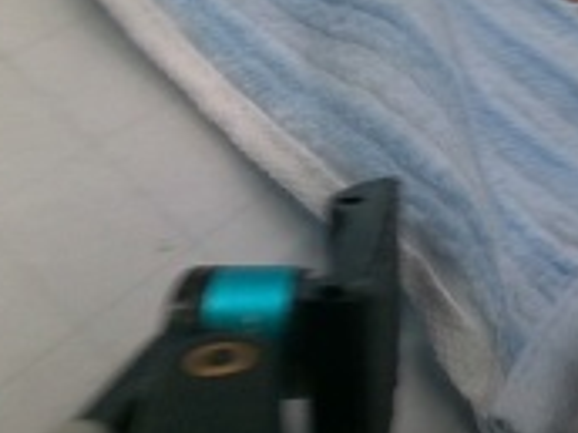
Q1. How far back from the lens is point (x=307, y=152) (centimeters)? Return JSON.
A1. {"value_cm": 11.1}

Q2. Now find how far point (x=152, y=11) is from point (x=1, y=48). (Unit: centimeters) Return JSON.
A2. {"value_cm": 2.8}

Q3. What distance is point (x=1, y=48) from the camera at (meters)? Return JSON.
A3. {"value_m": 0.138}

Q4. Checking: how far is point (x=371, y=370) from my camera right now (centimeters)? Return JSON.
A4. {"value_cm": 7.5}

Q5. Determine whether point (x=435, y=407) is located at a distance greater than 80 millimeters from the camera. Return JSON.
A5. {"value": true}

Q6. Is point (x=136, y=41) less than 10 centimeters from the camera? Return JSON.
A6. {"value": false}

